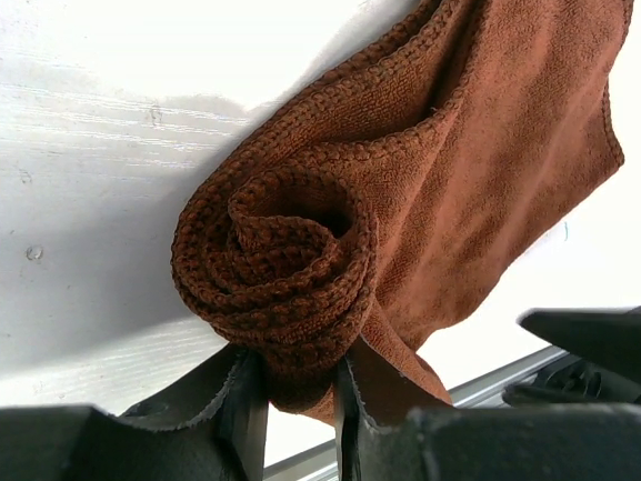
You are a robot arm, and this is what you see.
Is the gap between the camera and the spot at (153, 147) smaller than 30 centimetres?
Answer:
Yes
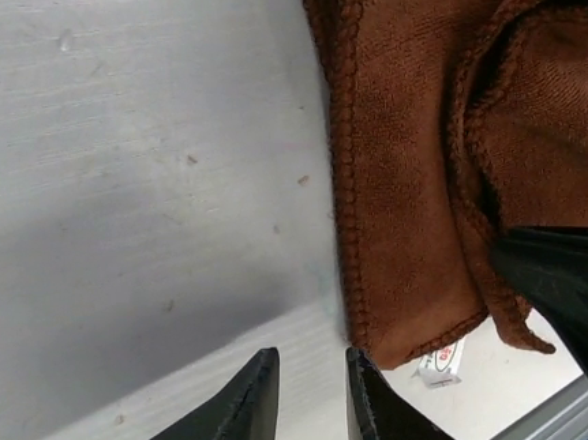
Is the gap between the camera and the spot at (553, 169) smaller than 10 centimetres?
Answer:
No
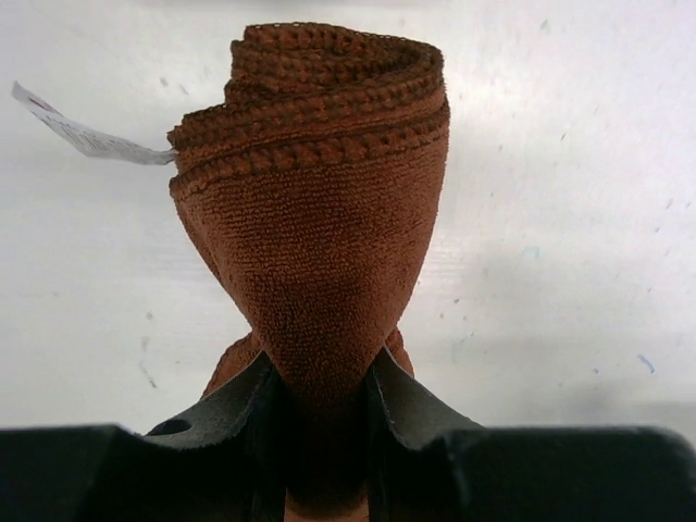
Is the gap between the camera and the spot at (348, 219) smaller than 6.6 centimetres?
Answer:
No
